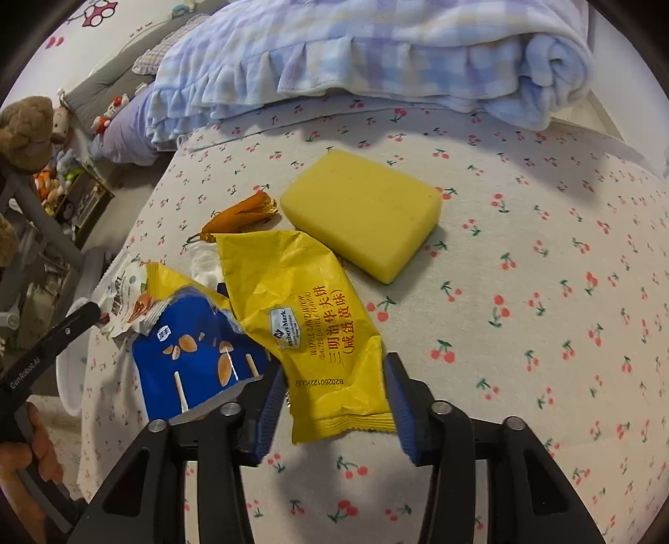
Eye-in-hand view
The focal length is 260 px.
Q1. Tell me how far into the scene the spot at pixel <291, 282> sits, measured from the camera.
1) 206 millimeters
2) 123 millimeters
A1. 2

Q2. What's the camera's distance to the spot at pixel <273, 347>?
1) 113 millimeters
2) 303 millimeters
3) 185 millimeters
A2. 1

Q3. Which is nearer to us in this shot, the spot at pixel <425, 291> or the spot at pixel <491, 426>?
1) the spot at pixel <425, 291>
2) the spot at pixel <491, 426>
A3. 2

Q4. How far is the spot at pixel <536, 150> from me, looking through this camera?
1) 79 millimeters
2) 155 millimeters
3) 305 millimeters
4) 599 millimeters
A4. 2

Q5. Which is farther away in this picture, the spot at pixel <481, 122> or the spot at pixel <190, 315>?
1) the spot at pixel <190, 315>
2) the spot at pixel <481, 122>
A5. 2

